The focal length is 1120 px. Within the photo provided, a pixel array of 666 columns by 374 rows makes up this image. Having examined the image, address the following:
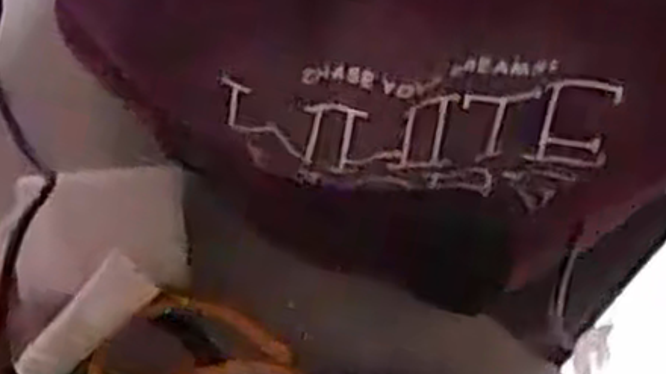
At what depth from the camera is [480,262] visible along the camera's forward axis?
55.7cm

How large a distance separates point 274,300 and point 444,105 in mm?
261

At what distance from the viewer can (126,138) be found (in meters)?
0.693

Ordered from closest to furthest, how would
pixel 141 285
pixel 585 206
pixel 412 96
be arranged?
pixel 412 96
pixel 585 206
pixel 141 285

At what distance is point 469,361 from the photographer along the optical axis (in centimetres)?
54.6

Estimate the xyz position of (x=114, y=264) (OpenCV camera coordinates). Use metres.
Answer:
(-0.104, 0.037, 0.530)

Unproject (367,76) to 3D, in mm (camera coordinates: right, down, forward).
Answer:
(9, -29, 298)

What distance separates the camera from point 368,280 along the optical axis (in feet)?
1.835

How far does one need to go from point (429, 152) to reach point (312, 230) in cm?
23.6

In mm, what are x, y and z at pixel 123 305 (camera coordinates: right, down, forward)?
(-99, 56, 530)

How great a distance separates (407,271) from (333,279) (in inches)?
1.46

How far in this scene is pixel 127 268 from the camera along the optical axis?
0.531 metres

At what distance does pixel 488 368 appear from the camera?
1.784 feet

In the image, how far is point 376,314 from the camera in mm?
557

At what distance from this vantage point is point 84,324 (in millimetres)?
527

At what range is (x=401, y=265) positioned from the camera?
56.0cm

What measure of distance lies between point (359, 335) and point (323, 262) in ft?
0.131

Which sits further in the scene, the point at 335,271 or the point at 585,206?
the point at 335,271

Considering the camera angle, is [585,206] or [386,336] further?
[386,336]

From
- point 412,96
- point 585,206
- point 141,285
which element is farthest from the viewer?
point 141,285

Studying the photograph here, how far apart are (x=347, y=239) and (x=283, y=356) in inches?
2.58
